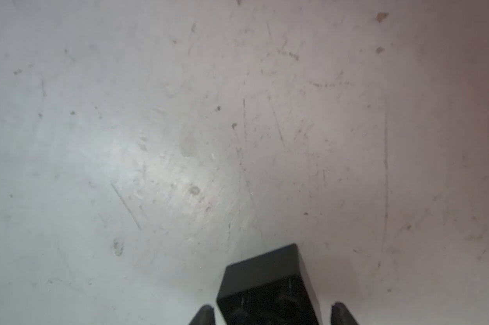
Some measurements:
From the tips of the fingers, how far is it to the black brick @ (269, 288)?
0.5 in
